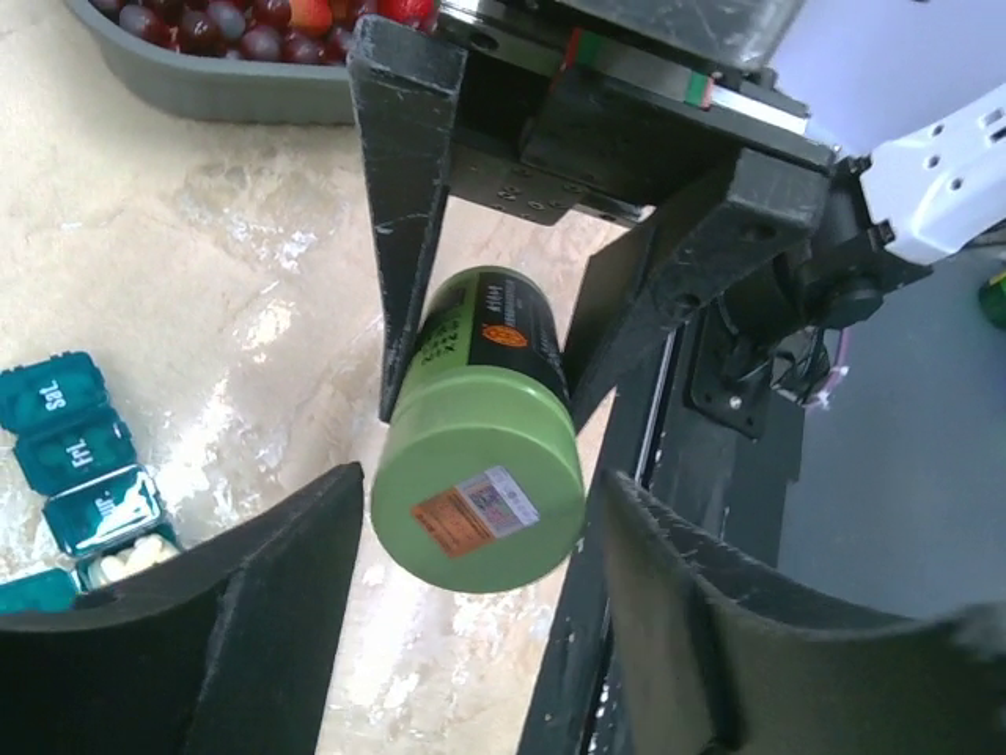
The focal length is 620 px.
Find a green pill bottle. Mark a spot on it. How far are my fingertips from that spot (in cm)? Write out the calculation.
Where the fingertips would meet: at (479, 484), depth ≈ 14.8 cm
Green pill bottle: at (477, 496), depth ≈ 13.9 cm
Ahead = object depth - fingertip depth = 13.9 - 14.8 = -0.9 cm
Right of the fingertips ≈ 0.0 cm
Down from the fingertips ≈ 0.1 cm
Total distance = √(ahead² + right² + down²) = √((-0.9)² + 0.0² + 0.1²) = 0.9 cm
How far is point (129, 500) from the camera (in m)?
0.263
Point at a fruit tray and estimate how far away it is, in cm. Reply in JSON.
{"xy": [197, 87], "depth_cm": 31.5}
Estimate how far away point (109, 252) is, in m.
0.313
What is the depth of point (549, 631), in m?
0.350
